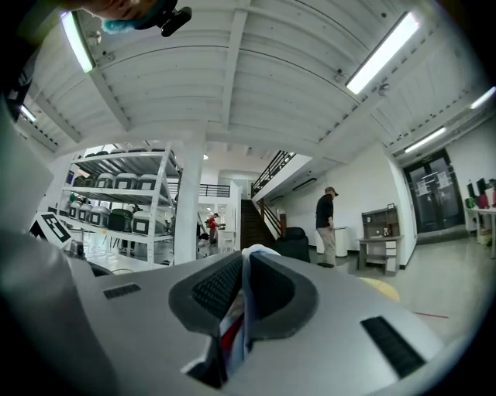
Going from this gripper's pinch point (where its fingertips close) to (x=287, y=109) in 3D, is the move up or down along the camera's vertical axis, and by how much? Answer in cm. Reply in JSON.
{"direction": "up", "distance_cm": 146.9}

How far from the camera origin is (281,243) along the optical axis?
149.0 cm

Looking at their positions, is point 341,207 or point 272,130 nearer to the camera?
point 272,130

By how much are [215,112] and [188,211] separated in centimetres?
161.0

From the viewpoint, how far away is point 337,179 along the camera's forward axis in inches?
118.91

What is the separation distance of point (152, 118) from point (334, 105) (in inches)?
121.95

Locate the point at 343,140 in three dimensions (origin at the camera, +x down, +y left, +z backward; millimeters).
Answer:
(-1264, -2139, -2029)

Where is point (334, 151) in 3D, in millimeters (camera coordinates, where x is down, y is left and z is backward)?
(-1150, -2174, -2438)

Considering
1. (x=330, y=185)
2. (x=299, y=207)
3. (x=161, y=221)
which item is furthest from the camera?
(x=299, y=207)

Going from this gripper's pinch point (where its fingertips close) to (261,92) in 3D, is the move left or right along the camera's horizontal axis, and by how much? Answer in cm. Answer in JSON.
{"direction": "right", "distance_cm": 20.4}

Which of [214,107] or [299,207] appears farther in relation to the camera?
[299,207]

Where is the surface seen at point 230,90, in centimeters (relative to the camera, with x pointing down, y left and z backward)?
(-132.7, 21.1, -116.0)

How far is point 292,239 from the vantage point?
5.025ft

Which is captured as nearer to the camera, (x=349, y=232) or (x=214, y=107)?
(x=214, y=107)

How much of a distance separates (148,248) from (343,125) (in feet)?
10.658

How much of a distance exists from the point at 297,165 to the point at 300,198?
2.030 metres

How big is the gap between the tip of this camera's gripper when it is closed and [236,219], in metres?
3.543

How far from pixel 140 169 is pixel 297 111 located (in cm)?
255.1

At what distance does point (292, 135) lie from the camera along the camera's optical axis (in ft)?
7.090

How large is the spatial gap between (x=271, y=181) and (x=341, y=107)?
3629mm

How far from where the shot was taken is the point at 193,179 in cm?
149.3

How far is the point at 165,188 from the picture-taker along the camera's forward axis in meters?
1.099

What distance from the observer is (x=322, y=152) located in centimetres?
232.1

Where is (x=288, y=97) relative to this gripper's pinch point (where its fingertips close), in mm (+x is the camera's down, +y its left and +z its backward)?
(-1521, -614, -1267)

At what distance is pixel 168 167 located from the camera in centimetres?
127.4

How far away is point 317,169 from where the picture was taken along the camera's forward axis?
3491mm

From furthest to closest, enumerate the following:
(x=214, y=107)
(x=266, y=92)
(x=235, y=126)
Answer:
(x=235, y=126)
(x=214, y=107)
(x=266, y=92)
